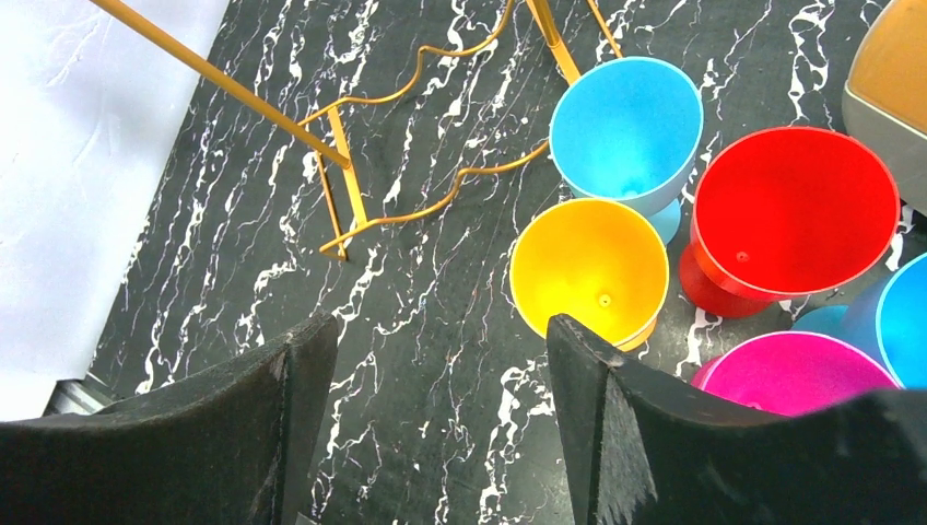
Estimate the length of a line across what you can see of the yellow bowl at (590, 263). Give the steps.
Actual span ≈ 8.3 cm
Edges: (511, 257), (666, 284)
Span in pixels = √((666 - 511)² + (284 - 257)²) = 157 px
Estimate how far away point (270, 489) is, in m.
0.097
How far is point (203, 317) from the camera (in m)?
0.579
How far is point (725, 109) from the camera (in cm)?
40.0
